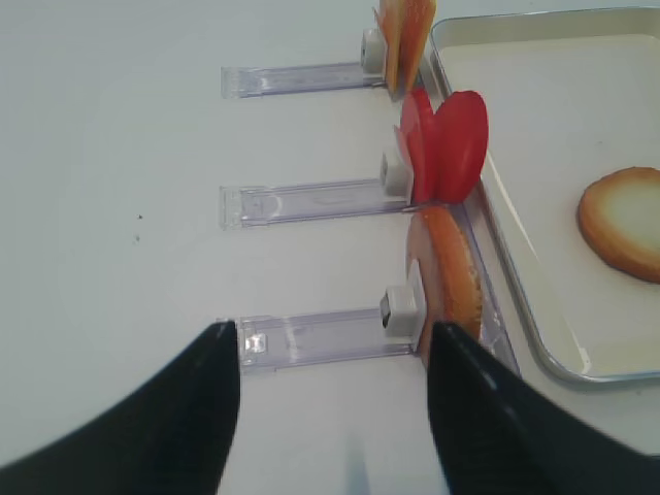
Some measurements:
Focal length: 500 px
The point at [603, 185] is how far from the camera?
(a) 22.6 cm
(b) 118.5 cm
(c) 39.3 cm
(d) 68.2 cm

(c)

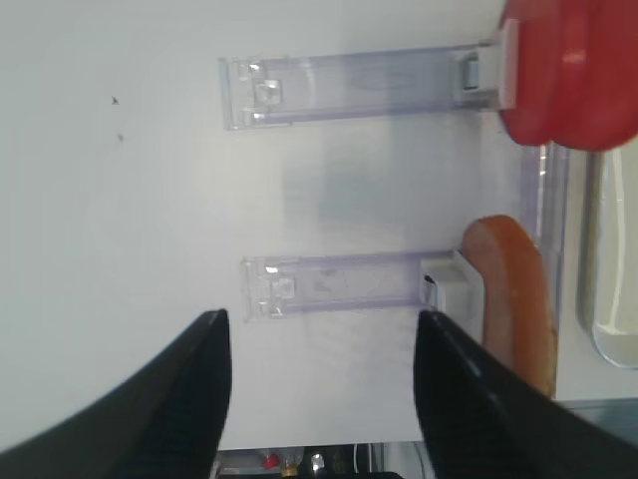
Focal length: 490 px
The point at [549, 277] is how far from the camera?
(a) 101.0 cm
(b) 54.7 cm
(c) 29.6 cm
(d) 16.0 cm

(c)

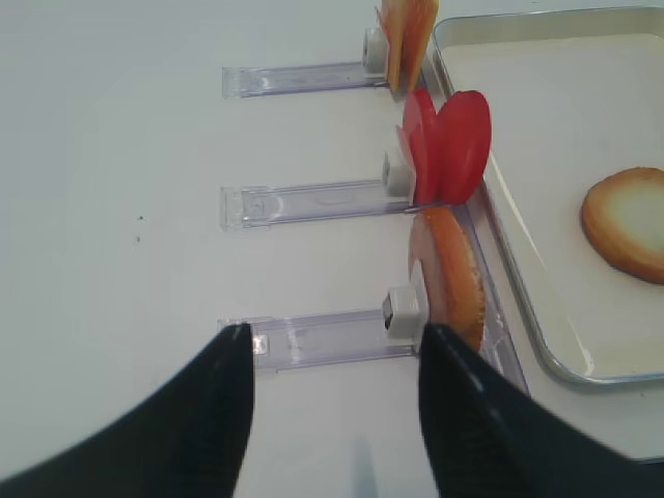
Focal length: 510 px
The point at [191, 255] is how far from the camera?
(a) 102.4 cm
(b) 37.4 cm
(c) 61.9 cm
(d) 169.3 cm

(b)

